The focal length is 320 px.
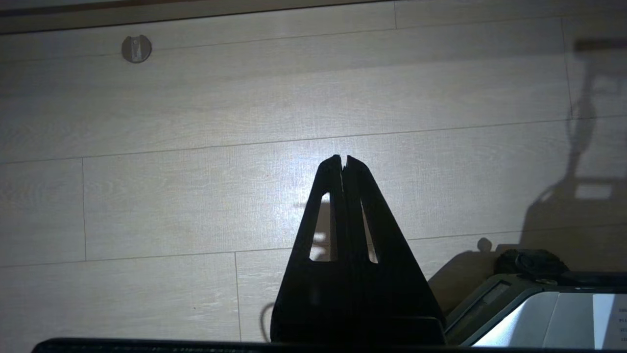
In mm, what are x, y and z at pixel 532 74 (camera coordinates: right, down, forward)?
(401, -195, 580)

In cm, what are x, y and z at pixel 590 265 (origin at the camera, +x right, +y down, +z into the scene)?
(48.9, 15.0, 56.1)

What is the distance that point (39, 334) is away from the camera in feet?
1.942

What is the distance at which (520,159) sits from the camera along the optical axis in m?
0.575

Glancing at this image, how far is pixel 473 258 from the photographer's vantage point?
22.36 inches

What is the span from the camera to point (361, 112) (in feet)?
1.928

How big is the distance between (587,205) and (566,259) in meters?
0.103

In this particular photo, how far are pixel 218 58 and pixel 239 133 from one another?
0.148 m

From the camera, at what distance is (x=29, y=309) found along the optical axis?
0.595 metres

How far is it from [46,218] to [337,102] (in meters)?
0.595

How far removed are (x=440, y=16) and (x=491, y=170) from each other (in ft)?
0.978

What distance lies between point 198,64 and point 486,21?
1.779ft

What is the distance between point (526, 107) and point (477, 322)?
0.423 meters

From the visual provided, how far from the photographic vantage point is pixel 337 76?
59.1 cm

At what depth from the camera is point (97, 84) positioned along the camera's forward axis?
1.985 ft

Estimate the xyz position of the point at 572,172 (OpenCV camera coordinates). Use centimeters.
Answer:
(46.7, -1.6, 57.1)

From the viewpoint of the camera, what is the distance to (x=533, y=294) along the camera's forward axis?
329mm

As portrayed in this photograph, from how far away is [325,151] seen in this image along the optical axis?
1.932ft
